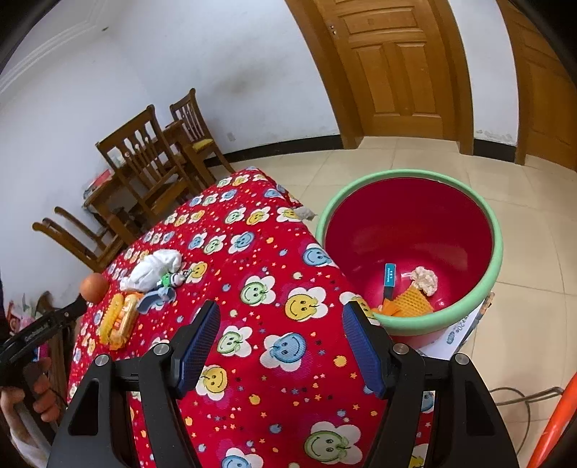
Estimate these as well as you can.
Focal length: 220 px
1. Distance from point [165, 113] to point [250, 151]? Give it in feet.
4.2 feet.
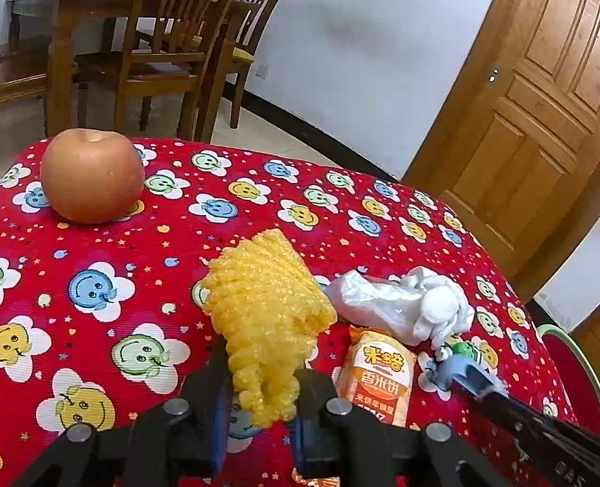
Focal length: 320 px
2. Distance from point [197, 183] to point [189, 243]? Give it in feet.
0.3 feet.
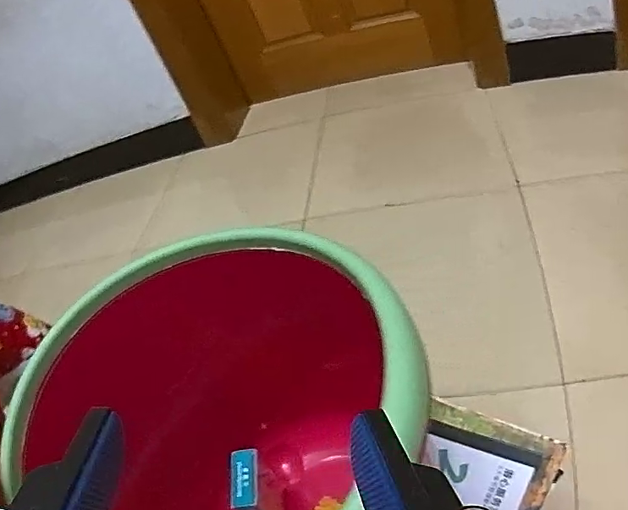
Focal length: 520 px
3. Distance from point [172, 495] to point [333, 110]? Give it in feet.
4.5 feet.
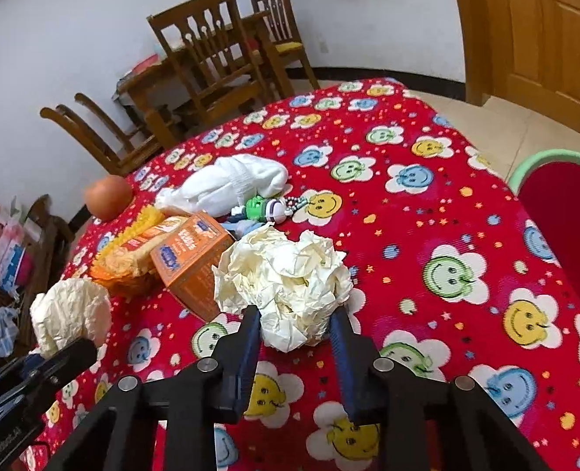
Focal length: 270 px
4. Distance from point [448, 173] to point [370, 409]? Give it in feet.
0.6 feet.
